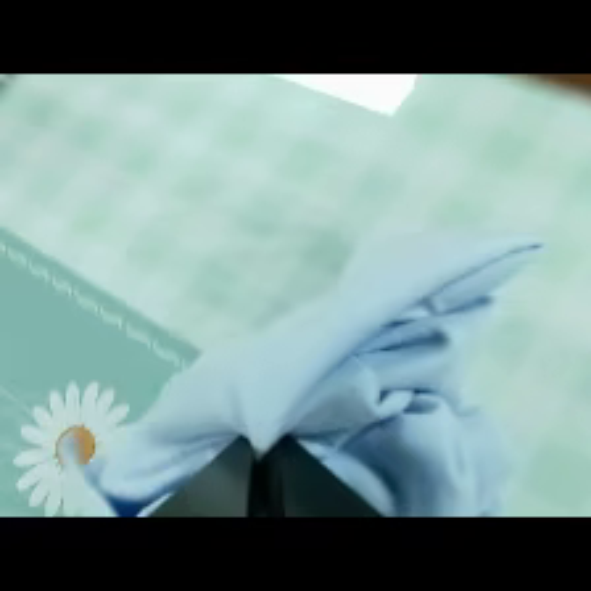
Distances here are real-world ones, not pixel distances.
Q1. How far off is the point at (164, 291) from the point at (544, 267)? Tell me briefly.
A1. Around 31.2 cm, point to point.

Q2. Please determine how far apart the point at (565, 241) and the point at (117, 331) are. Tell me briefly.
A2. About 37.4 cm apart.

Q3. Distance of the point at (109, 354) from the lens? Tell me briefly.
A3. Roughly 53.6 cm.

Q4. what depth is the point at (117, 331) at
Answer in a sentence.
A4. I'd say 54.2 cm.

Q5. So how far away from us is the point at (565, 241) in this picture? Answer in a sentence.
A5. It's 45.5 cm away.

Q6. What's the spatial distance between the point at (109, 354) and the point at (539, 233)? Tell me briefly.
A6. About 36.7 cm.

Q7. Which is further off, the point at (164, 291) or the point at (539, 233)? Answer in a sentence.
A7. I think the point at (164, 291).

